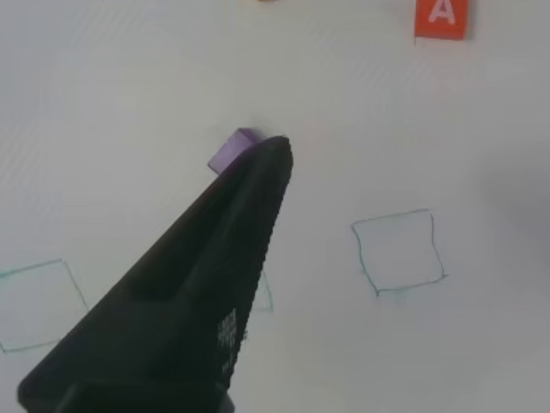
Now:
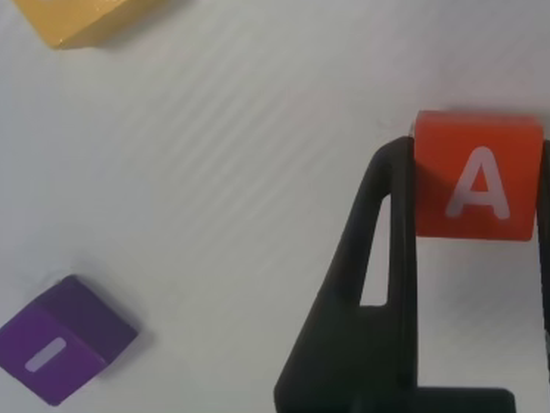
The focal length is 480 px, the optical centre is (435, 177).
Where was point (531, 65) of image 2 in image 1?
out of view
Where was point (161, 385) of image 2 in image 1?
[295, 193]
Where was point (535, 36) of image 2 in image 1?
out of view
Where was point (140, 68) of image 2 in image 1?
[284, 9]
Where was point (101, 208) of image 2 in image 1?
[263, 86]
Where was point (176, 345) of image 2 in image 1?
[303, 164]
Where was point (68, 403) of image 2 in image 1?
hidden
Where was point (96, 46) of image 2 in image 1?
[263, 2]
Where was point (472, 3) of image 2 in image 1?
out of view
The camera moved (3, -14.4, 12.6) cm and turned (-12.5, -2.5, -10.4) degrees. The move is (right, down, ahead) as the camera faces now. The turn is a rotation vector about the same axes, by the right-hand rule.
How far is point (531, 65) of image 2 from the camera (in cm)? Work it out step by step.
Same point in image 1: out of view, so can't triangulate
Estimated depth ≈ 13.4 cm
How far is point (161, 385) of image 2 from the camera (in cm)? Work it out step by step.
Same point in image 1: (295, 193)
Lens distortion: small
With the camera's turn undone = (295, 193) rotated by (12.5, 2.5, 10.4) degrees = (324, 64)
Shift in y = 64 - 385 = -321 px
Pixels from centre = 64 - 177 = -113 px
Depth = (focal length · move down - pixels from centre · move ahead) / shift = (480 · (-14.4) - (-113) · 12.6) / (-321) = (-6912 - (-1423.8)) / (-321) = -5488.2 / (-321) = 17.1 cm
